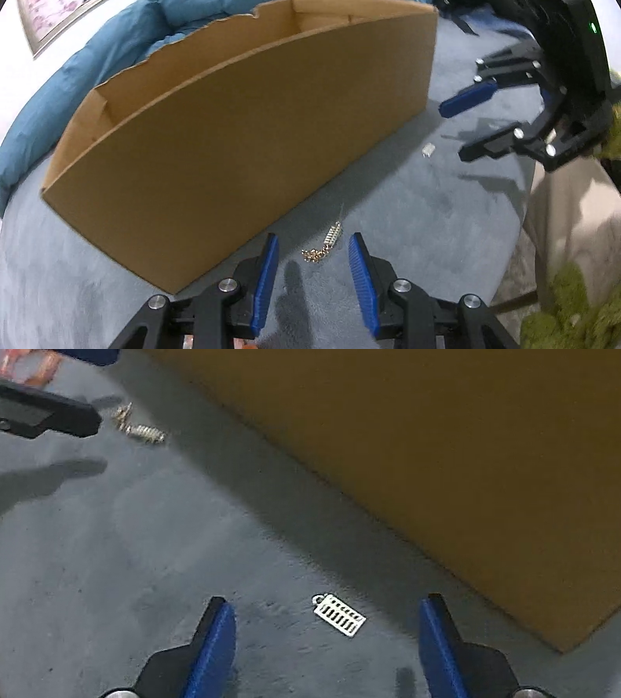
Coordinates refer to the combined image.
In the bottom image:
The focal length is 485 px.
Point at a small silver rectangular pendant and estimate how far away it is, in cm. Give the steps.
Location: (341, 613)
Opposite edges: (312, 597), (360, 629)
Size in pixels = sqrt((360 - 312)^2 + (629 - 597)^2) = 58 px
True size: about 1.8 cm
Depth = focal length * true size / size in pixels = 485 * 1.8 / 58 = 15.1 cm
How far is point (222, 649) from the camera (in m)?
0.105
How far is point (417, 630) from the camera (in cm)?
14.8
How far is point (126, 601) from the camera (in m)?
0.149
